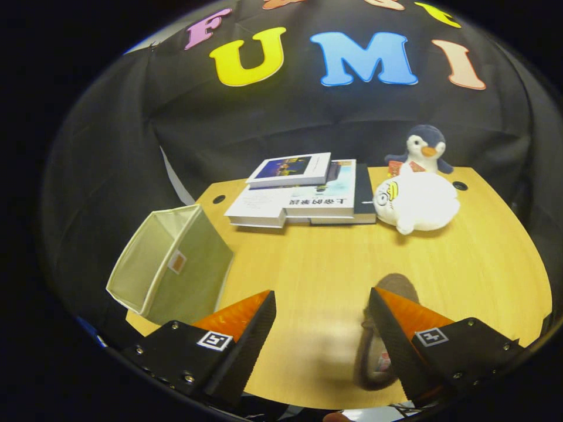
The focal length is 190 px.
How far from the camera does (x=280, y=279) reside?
381 mm

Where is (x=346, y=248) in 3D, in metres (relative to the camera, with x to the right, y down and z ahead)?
(0.135, 0.092, 0.384)

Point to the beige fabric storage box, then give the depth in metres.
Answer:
(173, 264), 0.283 metres

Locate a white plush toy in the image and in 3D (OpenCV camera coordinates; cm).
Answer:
(417, 202), at (26.7, -2.3, 31.3)

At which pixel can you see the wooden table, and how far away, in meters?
[469, 264], 0.230 meters

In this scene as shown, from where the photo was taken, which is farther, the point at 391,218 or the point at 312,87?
the point at 312,87

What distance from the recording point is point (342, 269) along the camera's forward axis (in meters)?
0.348

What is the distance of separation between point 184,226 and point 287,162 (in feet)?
1.331

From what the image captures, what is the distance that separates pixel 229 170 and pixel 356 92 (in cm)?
68.1

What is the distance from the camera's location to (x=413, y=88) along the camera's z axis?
0.406 metres

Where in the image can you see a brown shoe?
(378, 343)

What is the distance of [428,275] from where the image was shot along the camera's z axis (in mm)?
263

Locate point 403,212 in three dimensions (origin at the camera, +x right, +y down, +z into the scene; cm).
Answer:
(24.4, 0.1, 33.1)

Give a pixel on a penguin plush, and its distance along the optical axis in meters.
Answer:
[426, 149], 0.334 meters

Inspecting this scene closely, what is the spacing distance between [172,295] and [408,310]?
0.335m

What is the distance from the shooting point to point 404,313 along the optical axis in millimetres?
83

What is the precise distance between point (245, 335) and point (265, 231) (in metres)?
0.427

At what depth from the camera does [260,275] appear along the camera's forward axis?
0.403 metres

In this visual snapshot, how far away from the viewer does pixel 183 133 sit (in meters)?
0.812

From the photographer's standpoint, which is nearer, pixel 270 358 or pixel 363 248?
pixel 270 358

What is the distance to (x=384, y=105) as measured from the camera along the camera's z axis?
0.507 metres

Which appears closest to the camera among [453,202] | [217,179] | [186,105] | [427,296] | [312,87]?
[427,296]
